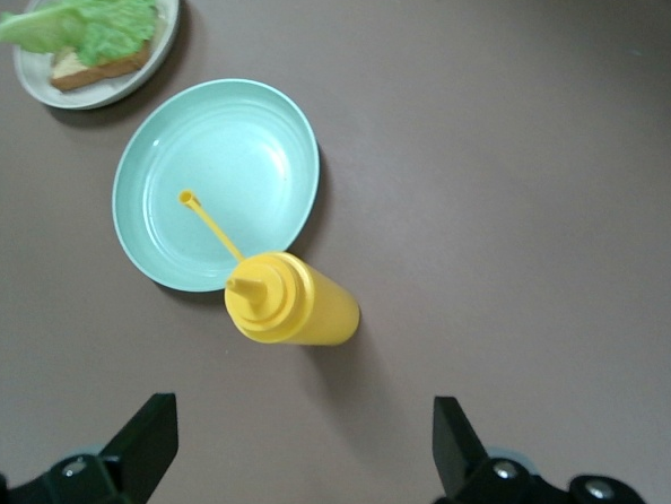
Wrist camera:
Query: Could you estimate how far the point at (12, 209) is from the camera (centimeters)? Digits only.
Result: 46.3
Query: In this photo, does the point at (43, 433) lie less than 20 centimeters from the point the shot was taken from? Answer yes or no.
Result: No.
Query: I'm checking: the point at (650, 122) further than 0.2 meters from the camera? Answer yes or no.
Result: Yes.
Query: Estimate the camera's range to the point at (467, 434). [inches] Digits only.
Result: 4.8
